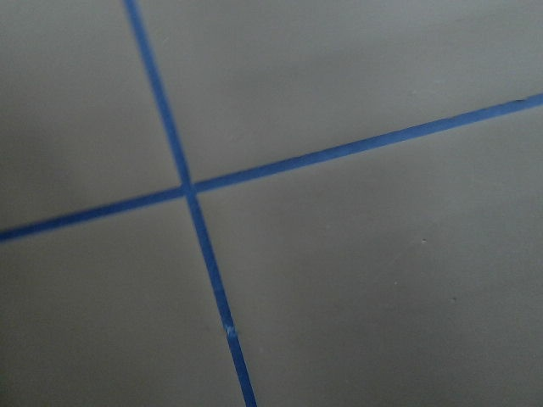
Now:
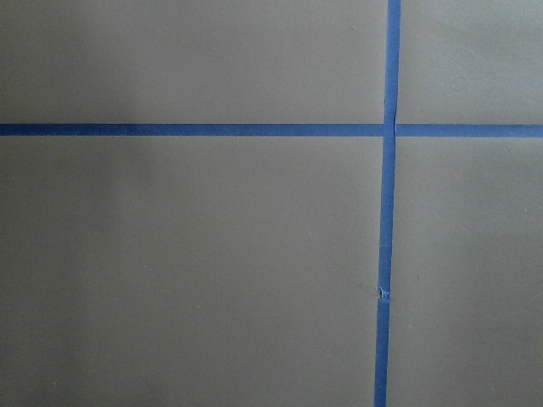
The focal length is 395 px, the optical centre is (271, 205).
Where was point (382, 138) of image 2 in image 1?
[184, 198]
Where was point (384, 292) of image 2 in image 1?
[230, 329]
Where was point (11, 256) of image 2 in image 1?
out of view
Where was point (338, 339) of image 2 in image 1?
[204, 379]
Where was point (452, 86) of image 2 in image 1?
[232, 137]
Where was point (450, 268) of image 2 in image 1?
[279, 292]
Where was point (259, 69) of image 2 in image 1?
[53, 166]
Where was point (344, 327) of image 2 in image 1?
[205, 368]
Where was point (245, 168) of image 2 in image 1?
[71, 257]
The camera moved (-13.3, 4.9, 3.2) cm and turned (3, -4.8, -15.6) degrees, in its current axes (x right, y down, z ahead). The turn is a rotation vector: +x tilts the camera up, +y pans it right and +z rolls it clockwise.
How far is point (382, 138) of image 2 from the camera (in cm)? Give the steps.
Match in image 1: (184, 198)
Lens distortion: small
Without the rotation = (184, 198) rotated by (-3, 4.8, 15.6) degrees = (220, 200)
Disparity in x = 220 - 382 = -162 px
Pixels from centre = 220 - 271 = -51 px
Depth = (focal length * move right - pixels from centre * move ahead) / disparity = (395 * (-13.3) - (-51) * 3.2) / (-162) = (-5253.5 - (-163.2)) / (-162) = -5090.3 / (-162) = 31.4 cm
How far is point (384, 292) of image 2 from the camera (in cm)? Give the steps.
Match in image 1: (230, 329)
Lens distortion: small
Without the rotation = (230, 329) rotated by (-3, 4.8, 15.6) degrees = (228, 339)
Disparity in x = 228 - 384 = -156 px
Pixels from centre = 228 - 271 = -43 px
Depth = (focal length * move right - pixels from centre * move ahead) / disparity = (395 * (-13.3) - (-43) * 3.2) / (-156) = (-5253.5 - (-137.6)) / (-156) = -5115.9 / (-156) = 32.8 cm
